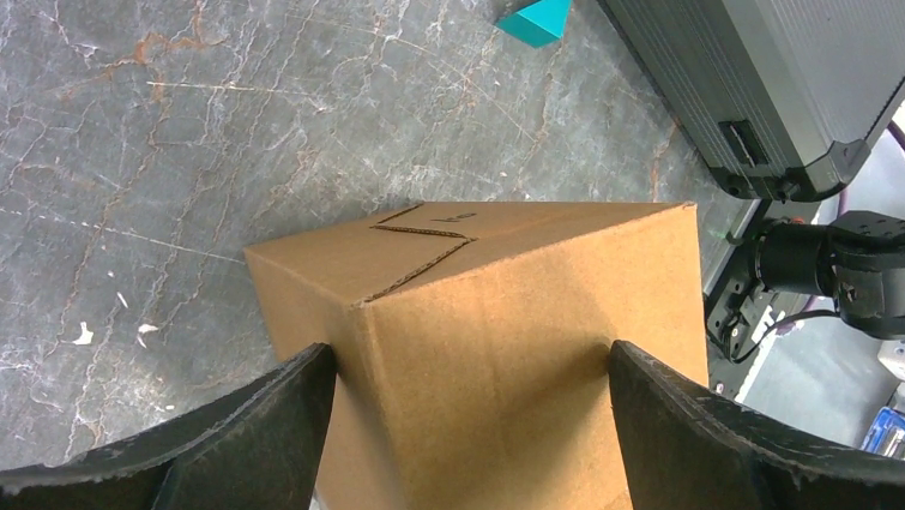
Between the box at pixel [469, 300] and the teal block, my fingertips are closest to the box.
